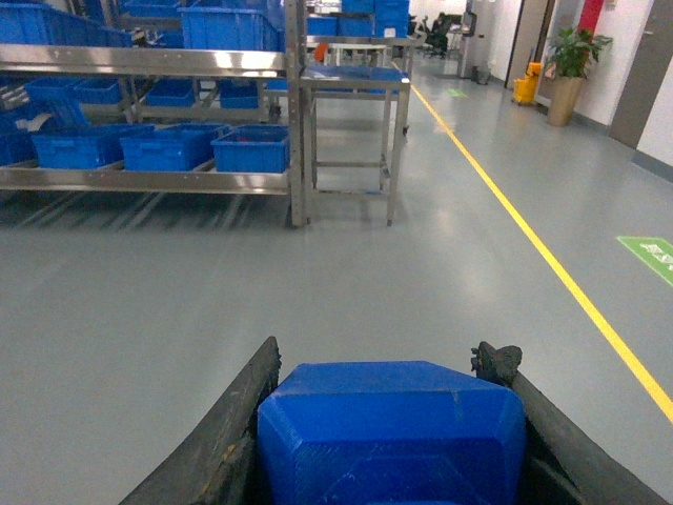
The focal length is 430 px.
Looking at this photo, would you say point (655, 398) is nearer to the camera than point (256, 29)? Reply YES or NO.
YES
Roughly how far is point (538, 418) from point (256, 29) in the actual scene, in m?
2.04
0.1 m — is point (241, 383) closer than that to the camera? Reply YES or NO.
YES
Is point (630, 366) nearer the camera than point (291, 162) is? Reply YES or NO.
YES
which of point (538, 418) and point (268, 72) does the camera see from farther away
point (268, 72)
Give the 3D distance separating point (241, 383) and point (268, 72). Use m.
2.02
